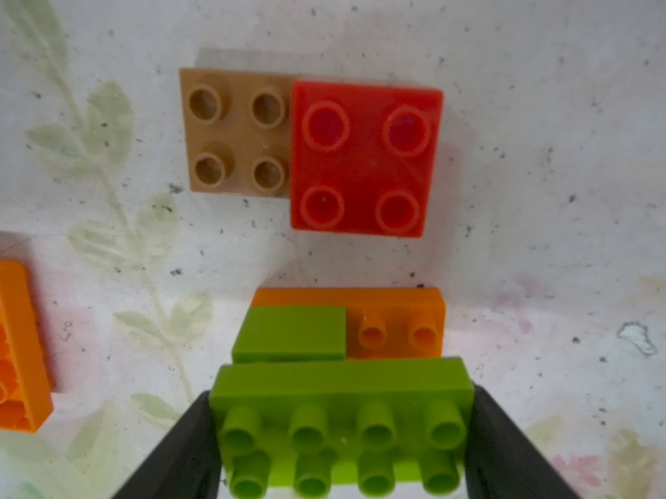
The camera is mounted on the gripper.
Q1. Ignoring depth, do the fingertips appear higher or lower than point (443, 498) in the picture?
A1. higher

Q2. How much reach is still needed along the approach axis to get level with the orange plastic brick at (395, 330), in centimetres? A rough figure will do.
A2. 2

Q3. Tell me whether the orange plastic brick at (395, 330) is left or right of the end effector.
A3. right

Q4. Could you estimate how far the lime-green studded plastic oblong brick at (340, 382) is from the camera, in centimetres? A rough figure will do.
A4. 9

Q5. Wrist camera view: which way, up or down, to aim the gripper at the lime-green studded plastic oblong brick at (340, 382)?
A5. up

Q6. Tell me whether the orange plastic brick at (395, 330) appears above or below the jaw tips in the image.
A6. above

